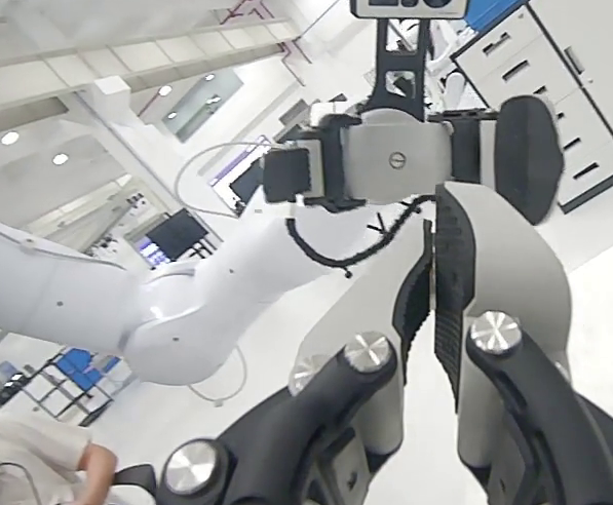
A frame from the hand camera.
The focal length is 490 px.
Camera-to-surface at x=1, y=310 range? Give it in millimeters.
The distance between the lens and the surface at x=1, y=310 is 484 mm.
Checking: how far is the surface at x=410, y=321 from my camera right now? Give it in millimeters.
The surface at x=410, y=321 appears at a camera distance of 102 mm.
What distance is the surface at x=216, y=468 from the camera at? Give it in millimeters.
The surface at x=216, y=468 is at a depth of 74 mm.
how far apart the surface at x=522, y=384 and the surface at x=344, y=126
Give it in millimeters.
The distance separating the surface at x=522, y=384 and the surface at x=344, y=126 is roughly 195 mm.
How far off is the surface at x=23, y=392 from whoever took this picture? Give it in millimeters.
The distance between the lens and the surface at x=23, y=392 is 5140 mm.
Let me know the depth of the surface at x=522, y=384. Give it in millimeters.
The camera depth at the surface at x=522, y=384 is 74 mm.
